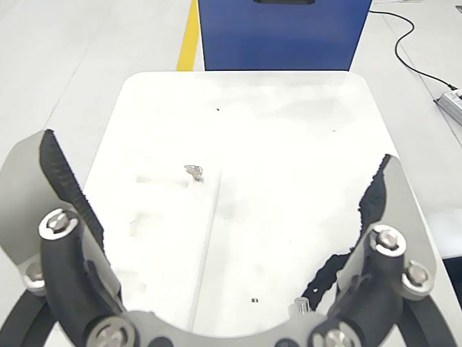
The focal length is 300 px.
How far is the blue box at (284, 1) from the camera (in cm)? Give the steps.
Real size ≈ 40.1 cm
Endpoints: (198, 1), (371, 1)
Apparent size = 371 - 198 = 173 px
Depth = focal length × real size / apparent size = 300 × 40.1 / 173 = 69.5 cm
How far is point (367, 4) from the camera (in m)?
0.675
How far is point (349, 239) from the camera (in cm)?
47.7
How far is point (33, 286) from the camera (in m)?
0.074
